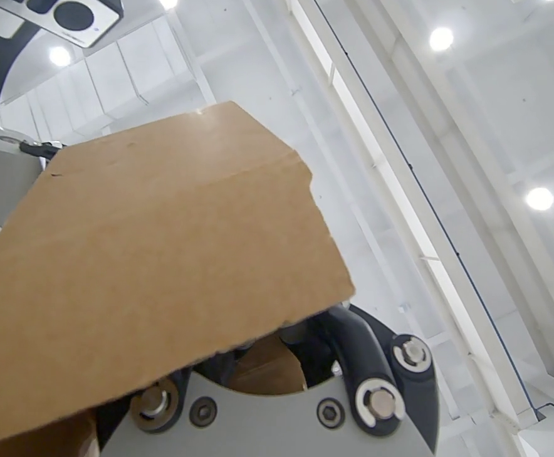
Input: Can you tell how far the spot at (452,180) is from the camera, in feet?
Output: approx. 11.5 feet
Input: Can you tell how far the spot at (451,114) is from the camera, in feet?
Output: approx. 10.1 feet
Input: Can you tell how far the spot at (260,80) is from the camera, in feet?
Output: approx. 13.0 feet
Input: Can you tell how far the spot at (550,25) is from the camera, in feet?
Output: approx. 10.0 feet
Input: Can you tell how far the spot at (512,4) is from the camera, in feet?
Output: approx. 10.1 feet
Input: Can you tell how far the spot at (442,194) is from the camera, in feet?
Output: approx. 11.8 feet
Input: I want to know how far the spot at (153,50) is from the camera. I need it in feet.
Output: approx. 13.1 feet
